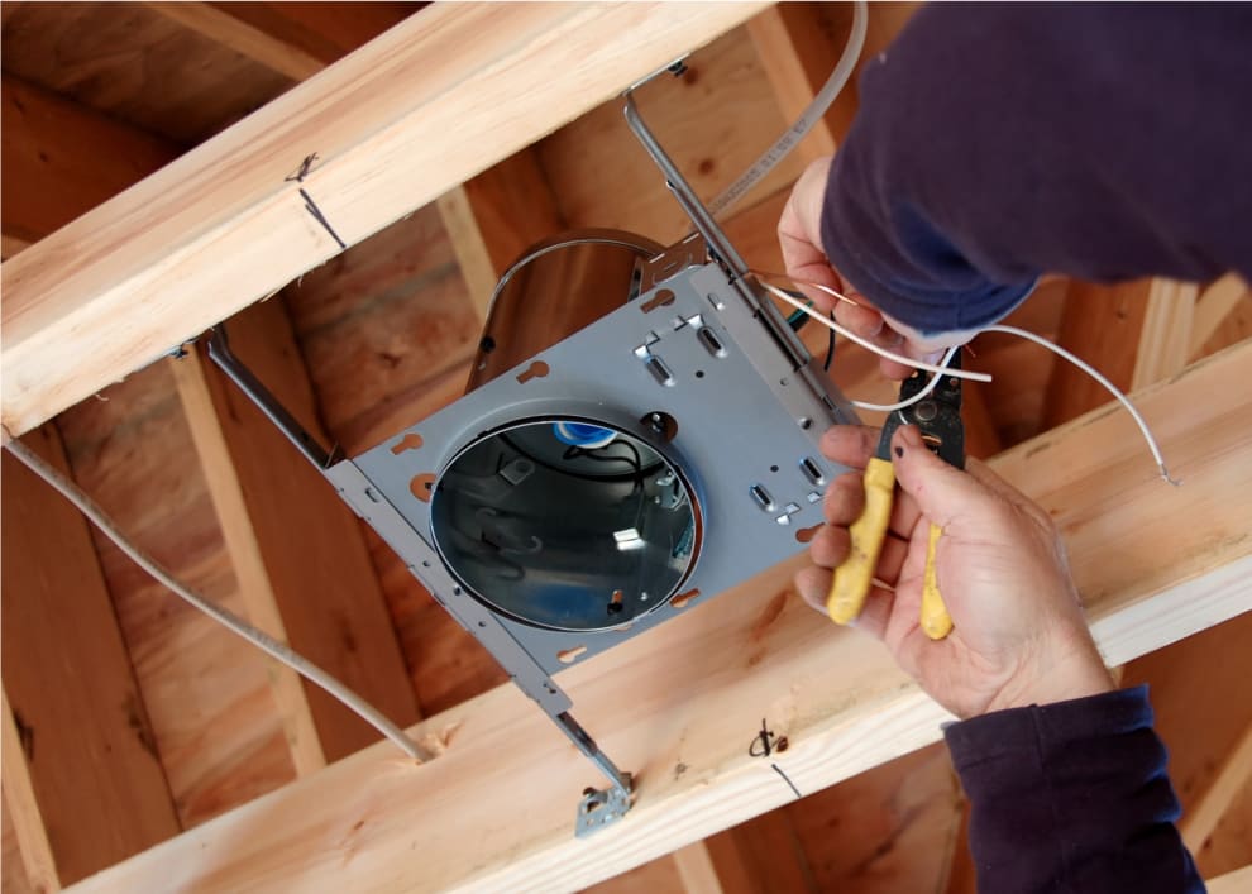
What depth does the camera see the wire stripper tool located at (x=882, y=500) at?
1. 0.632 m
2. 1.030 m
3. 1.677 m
2.

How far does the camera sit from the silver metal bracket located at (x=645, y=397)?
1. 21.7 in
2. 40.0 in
2.

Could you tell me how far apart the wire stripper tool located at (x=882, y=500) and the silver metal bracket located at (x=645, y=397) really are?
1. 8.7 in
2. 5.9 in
2.

